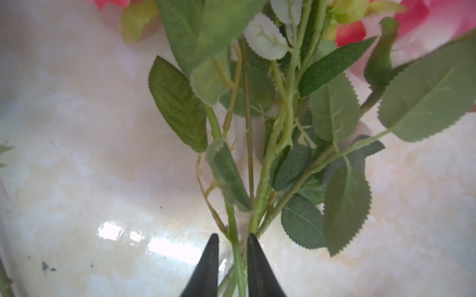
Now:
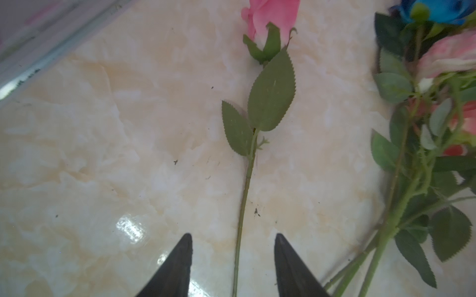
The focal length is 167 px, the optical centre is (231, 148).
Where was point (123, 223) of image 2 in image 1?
out of view
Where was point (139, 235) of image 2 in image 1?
out of view
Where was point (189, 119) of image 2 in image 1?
out of view
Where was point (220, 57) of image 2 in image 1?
out of view
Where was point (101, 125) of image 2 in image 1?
out of view
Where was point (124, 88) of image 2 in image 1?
out of view
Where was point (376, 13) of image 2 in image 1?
out of view
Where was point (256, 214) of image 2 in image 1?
[47, 270]
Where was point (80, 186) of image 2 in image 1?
out of view
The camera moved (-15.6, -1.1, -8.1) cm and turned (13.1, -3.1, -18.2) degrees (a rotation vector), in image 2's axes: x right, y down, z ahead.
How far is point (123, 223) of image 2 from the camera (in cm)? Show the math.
In image 1: out of view, so can't triangulate
Depth ≈ 15.6 cm
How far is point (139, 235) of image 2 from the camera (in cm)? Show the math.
In image 1: out of view, so can't triangulate
Depth ≈ 15.8 cm
